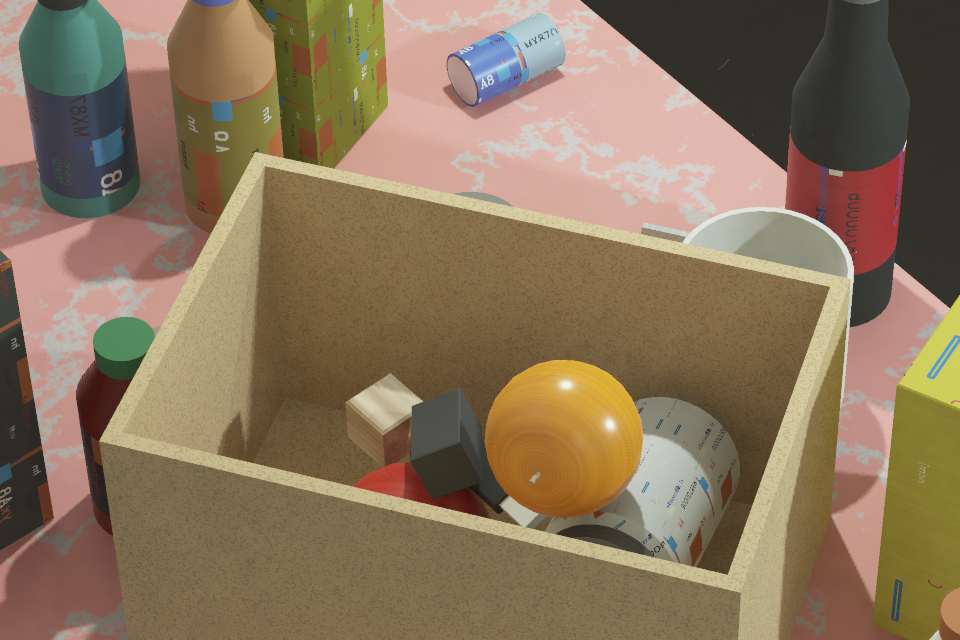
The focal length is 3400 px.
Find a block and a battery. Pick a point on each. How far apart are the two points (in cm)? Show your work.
Block: pixel (446, 444), depth ~ 160.4 cm
Battery: pixel (506, 59), depth ~ 192.5 cm
Gap in the image plane ~ 20.9 cm
Depth gap = 192.5 - 160.4 = 32.1 cm
Distance = sqrt(gap in the image plane**2 + depth gap**2) = sqrt(20.9**2 + 32.1**2) = 38.3 cm
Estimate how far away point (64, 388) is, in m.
1.793
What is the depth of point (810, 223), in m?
1.746
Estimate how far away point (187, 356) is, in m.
1.608
